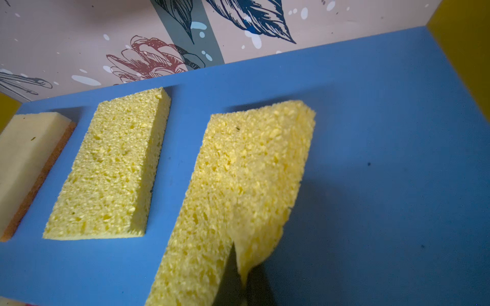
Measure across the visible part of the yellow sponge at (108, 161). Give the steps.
Physical span ≈ 11.8 cm
Edges: (93, 238), (121, 97)
Span in the image = sqrt((121 - 93)^2 + (238 - 97)^2) = 144 px
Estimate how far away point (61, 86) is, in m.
0.457
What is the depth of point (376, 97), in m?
0.123
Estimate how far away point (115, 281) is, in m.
0.114
